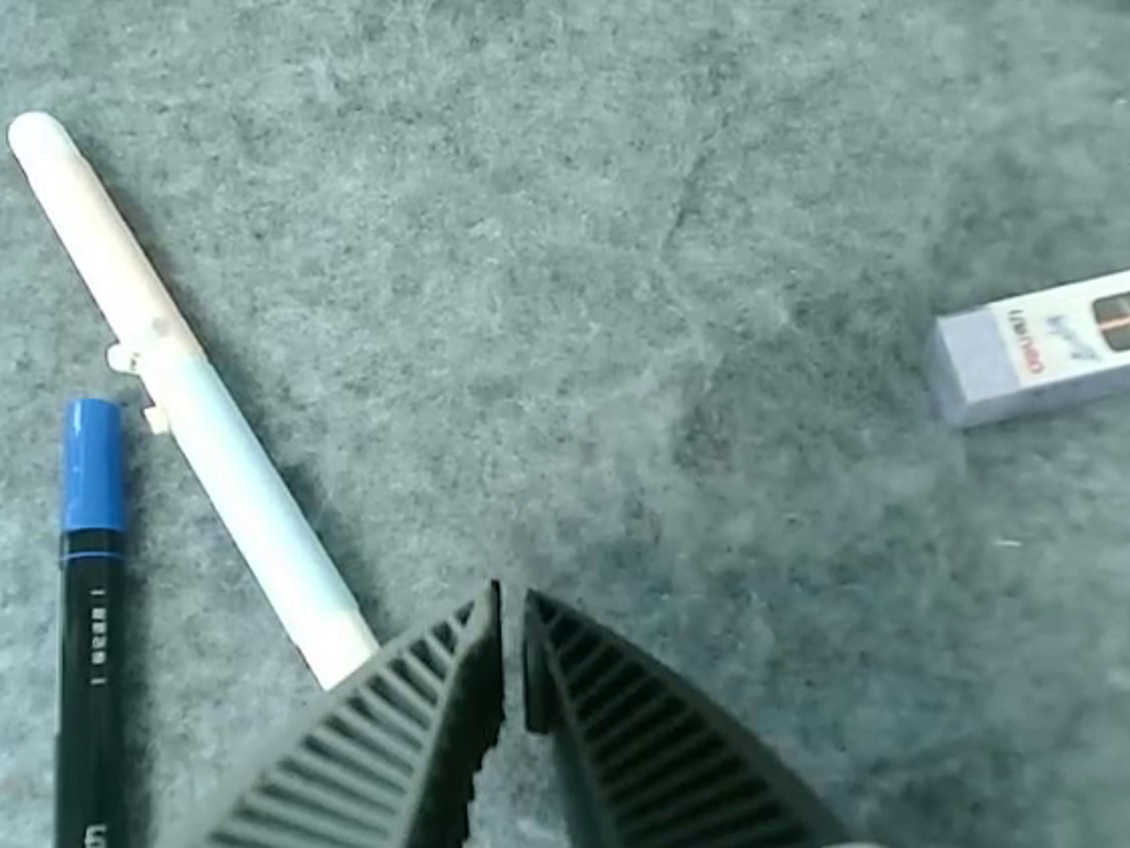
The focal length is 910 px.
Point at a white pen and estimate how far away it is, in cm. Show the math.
Position in the image: (194, 399)
Opposite edges: (147, 419), (219, 374)
Span in pixels = √((219 - 147)² + (419 - 374)²) = 85 px
Real span ≈ 1.7 cm
Depth = focal length × real span / span in pixels = 910 × 1.7 / 85 = 18.2 cm
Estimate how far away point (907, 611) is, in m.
0.16
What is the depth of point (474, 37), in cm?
20.4
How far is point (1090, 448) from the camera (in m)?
0.16
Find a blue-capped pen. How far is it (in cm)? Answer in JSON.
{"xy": [89, 601], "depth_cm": 16.8}
